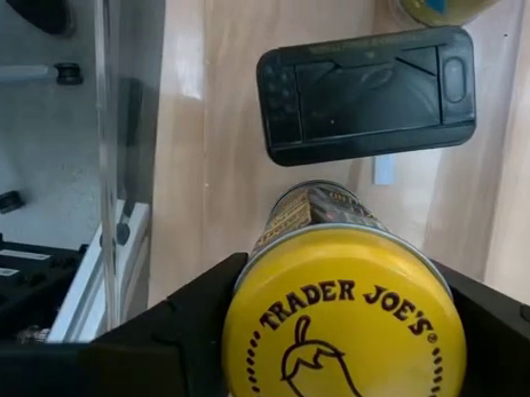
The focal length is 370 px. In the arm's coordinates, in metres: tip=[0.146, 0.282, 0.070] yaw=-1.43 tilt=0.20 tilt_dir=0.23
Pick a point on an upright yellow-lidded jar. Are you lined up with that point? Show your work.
Upright yellow-lidded jar: pixel (343, 332)
Going straight down, the gripper lands at: (332, 271)
Gap right in the picture ~ -0.001 m
Gap up in the picture ~ 0.002 m
Picture right, in the arm's axes = (cos(yaw), sin(yaw)) = (cos(-1.43), sin(-1.43)) = (0.140, -0.990)
Picture up, in the arm's axes = (-sin(yaw), cos(yaw)) = (0.990, 0.140)
Move = gap right * picture right + gap up * picture up = -0.001 * (0.140, -0.990) + 0.002 * (0.990, 0.140) = (0.002, 0.001) m
New position = tip + move = (0.146, 0.282) + (0.002, 0.001) = (0.148, 0.283) m
Distance to move = sqrt(0.002**2 + 0.001**2) = 0.002 m
Lined up (within 0.02 m)? 0.002 < 0.02, so yes
